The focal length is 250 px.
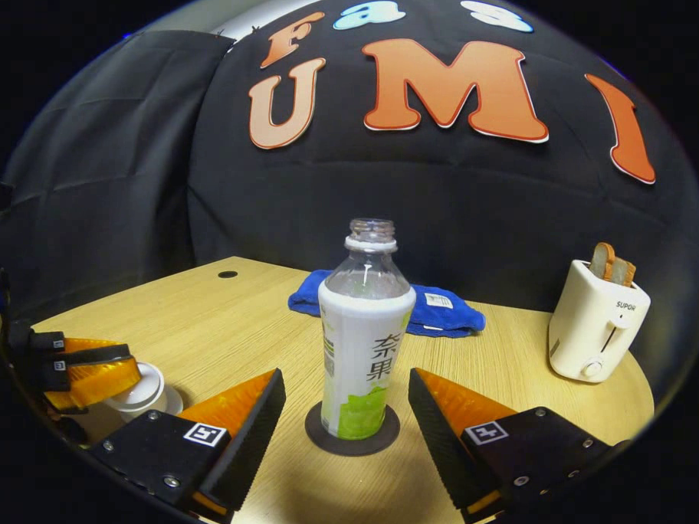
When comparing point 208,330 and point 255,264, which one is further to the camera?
point 255,264

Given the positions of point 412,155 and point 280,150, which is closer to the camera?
point 412,155

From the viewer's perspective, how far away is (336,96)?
46.2cm

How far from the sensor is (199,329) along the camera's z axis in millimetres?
362

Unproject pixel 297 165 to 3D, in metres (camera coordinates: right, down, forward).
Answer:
(-0.130, -0.278, 0.570)

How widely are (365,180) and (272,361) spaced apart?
0.43 metres

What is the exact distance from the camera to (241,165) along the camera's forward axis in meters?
0.66

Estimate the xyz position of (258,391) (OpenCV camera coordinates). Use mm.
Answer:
(-47, 77, 106)

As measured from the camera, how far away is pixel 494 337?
372 millimetres

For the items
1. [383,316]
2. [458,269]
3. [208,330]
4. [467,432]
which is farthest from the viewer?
[458,269]

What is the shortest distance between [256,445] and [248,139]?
2.609 feet

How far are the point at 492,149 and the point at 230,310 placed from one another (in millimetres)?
621

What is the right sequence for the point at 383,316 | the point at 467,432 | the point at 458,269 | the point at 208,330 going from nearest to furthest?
the point at 467,432, the point at 383,316, the point at 208,330, the point at 458,269

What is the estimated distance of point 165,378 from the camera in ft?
0.75

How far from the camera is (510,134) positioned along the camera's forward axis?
0.32m

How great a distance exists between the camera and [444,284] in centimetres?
50.8

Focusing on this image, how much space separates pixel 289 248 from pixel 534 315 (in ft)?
2.19

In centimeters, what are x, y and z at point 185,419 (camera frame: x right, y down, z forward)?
(-6.7, 7.3, 6.3)

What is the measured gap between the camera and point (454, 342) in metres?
0.37

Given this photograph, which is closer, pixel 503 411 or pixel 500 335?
pixel 503 411

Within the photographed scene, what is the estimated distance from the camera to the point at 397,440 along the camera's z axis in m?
0.18

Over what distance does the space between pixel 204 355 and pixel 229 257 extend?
601 mm

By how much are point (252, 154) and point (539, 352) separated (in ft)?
2.90
